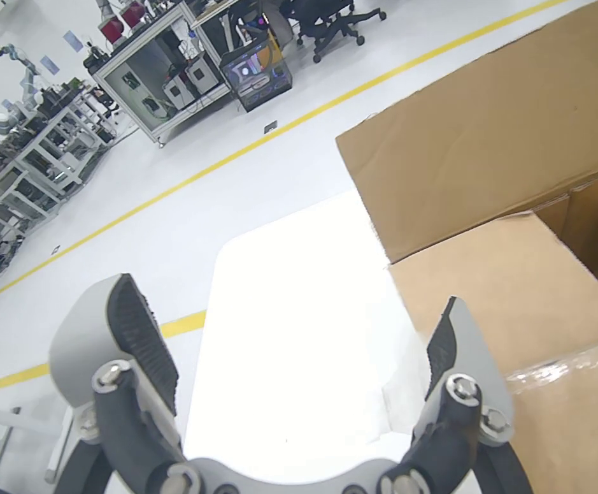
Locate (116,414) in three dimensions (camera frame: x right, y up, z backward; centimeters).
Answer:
(-4.4, -4.0, -6.6)

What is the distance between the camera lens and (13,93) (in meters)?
4.619

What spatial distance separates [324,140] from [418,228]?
1.815m

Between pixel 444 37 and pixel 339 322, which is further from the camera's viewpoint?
pixel 444 37

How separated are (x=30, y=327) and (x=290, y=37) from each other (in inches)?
138.85

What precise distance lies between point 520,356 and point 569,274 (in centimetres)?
6.9

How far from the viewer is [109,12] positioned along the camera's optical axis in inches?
116.89

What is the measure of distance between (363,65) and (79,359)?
2.691 meters

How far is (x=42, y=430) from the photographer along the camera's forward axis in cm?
135.7

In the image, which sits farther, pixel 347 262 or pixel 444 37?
pixel 444 37

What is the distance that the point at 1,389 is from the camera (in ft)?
6.423

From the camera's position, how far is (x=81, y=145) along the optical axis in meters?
4.367

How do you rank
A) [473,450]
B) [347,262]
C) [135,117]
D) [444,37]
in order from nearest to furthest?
[473,450]
[347,262]
[444,37]
[135,117]

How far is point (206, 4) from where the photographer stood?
2.694 metres

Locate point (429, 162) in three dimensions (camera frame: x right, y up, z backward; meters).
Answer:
(0.109, 0.070, -0.264)

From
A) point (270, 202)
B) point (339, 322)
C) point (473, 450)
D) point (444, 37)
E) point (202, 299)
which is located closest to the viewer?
point (473, 450)

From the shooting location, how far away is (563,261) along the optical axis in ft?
0.674

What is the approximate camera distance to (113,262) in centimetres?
229.9

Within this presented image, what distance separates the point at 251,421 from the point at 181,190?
93.34 inches

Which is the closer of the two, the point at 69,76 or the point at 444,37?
the point at 444,37

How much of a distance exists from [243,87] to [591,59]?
282.2 cm

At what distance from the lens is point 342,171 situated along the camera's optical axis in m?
1.695

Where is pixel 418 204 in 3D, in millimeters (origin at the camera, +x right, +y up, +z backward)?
(103, 36, -269)
